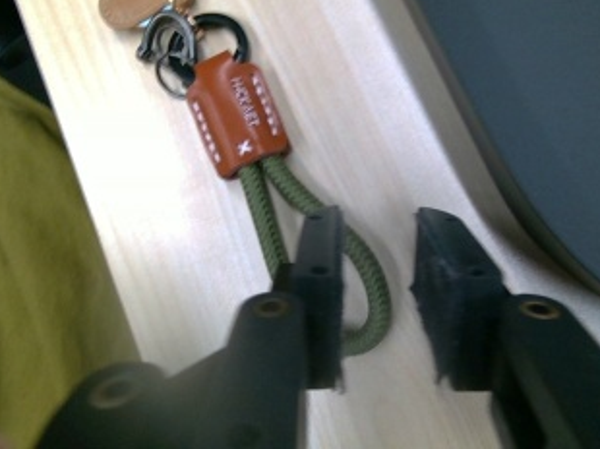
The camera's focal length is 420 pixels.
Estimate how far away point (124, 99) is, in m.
0.151
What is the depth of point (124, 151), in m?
0.151
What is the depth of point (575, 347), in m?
0.061
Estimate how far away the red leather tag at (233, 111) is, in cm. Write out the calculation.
True span ≈ 2.6 cm
Edges: (198, 126), (270, 97)
Apparent span = √((270 − 198)² + (126 − 97)²) = 78 px
Depth = focal length × true span / apparent span = 420 × 2.6 / 78 = 14.0 cm
